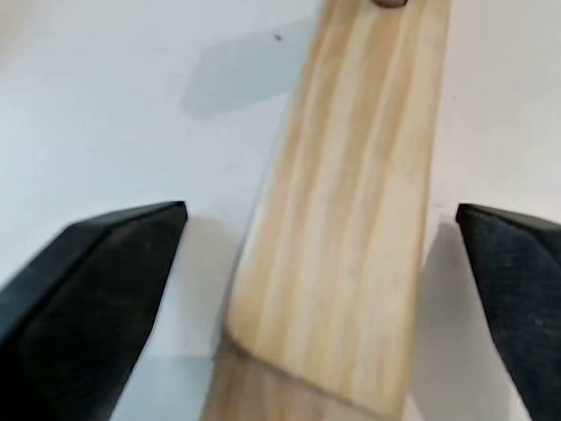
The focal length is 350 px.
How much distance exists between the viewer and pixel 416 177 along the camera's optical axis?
0.082m

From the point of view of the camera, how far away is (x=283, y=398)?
0.224 ft

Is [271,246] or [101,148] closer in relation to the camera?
[271,246]

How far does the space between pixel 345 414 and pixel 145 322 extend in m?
0.045

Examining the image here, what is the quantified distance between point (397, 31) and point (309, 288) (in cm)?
7.4

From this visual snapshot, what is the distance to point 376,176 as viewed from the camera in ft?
0.270

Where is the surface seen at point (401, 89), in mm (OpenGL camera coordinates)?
(32, 32, -88)

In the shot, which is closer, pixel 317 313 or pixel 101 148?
pixel 317 313

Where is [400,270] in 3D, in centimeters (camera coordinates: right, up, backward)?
(2.6, -1.3, -7.4)

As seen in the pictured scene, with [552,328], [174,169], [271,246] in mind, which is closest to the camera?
[552,328]

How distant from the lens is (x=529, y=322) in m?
0.064

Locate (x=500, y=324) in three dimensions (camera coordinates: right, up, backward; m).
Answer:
(0.048, -0.025, -0.072)

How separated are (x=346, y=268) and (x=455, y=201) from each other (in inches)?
1.78

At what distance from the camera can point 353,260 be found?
0.075 m

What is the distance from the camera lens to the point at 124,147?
110 millimetres

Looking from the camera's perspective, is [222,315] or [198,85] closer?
[222,315]

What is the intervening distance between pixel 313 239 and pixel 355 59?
5.1 centimetres

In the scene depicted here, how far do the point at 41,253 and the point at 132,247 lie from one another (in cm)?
1.5

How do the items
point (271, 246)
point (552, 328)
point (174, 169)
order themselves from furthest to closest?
point (174, 169)
point (271, 246)
point (552, 328)

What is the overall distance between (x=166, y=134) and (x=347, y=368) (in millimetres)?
85

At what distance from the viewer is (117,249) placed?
7.0 centimetres

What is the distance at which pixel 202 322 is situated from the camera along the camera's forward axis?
0.092 m

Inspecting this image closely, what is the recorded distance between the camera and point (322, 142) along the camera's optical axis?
0.087 m
